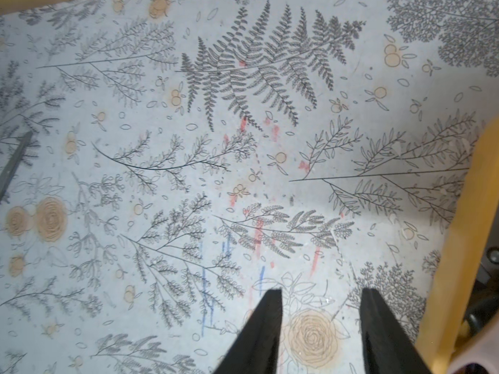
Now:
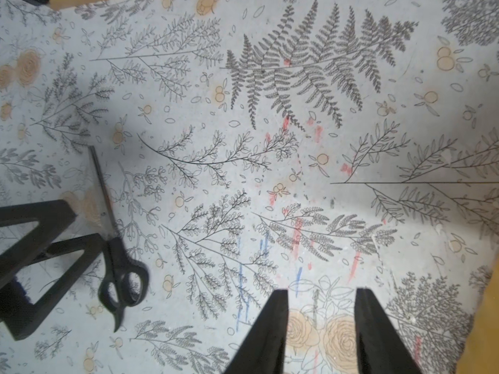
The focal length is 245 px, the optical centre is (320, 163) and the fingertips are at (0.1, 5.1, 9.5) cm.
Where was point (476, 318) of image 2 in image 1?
[428, 300]
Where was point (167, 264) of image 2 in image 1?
[128, 275]
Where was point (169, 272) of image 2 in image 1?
[130, 283]
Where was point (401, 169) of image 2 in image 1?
[356, 163]
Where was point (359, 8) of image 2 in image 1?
[310, 9]
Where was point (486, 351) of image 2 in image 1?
[432, 330]
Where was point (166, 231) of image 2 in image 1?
[125, 241]
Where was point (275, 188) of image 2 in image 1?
[235, 189]
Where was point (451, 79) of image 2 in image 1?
[398, 75]
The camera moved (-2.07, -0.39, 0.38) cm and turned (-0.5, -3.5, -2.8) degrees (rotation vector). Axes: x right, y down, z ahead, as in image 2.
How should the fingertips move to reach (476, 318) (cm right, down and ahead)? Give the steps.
Match in image 1: (428, 300)
Lens distortion: small
With the camera's turn undone = (428, 300) rotated by (0.5, 3.5, 2.8) degrees = (439, 307)
Shift in x = 439 - 476 = -37 px
Pixels from centre = 439 - 320 = 119 px
Depth = (focal length * move right - pixels from centre * move ahead) / shift = (245 * (-2.07) - 119 * 0.38) / (-37) = (-507.15 - 45.22) / (-37) = -552.37 / (-37) = 14.9 cm
Right of the camera ≈ 9.5 cm
Down from the camera ≈ 8.9 cm
From the fingertips = (right, down, depth) - fingertips = (9.5, 8.9, 14.9) - (0.1, 5.1, 9.5) = (9.4, 3.8, 5.4) cm
Between the fingers? no
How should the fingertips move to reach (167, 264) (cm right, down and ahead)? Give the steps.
Match in image 1: (128, 275)
Lens distortion: small
With the camera's turn undone = (128, 275) rotated by (0.5, 3.5, 2.8) degrees = (147, 259)
Shift in x = 147 - 167 = -20 px
Pixels from centre = 147 - 320 = -173 px
Depth = (focal length * move right - pixels from centre * move ahead) / shift = (245 * (-2.07) - (-173) * 0.38) / (-20) = (-507.15 - (-65.74)) / (-20) = -441.41 / (-20) = 22.1 cm
Right of the camera ≈ -13.8 cm
Down from the camera ≈ 8.6 cm
From the fingertips = (right, down, depth) - fingertips = (-13.8, 8.6, 22.1) - (0.1, 5.1, 9.5) = (-13.9, 3.5, 12.6) cm
Between the fingers? no
